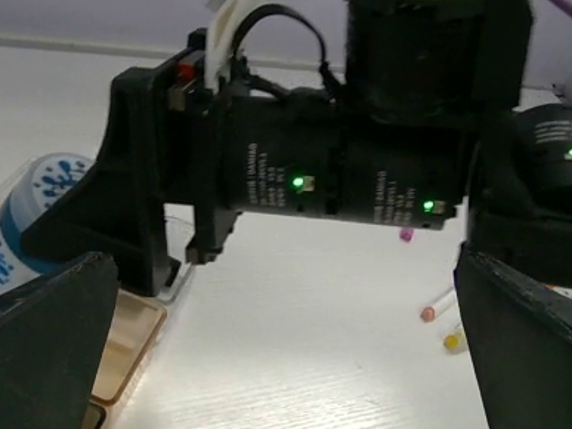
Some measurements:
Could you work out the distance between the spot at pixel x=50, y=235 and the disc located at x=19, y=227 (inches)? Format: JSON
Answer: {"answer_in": 1.2}
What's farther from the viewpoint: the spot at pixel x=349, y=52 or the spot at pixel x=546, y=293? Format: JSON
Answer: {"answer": "spot at pixel x=349, y=52"}
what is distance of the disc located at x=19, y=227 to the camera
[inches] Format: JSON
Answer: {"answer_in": 11.6}
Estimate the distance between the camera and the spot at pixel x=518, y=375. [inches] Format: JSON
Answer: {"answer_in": 4.2}
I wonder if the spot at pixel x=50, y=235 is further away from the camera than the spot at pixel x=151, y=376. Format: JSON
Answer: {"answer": false}
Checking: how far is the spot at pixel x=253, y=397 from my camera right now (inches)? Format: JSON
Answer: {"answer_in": 18.0}
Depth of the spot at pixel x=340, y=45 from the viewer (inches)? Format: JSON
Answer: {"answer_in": 33.3}
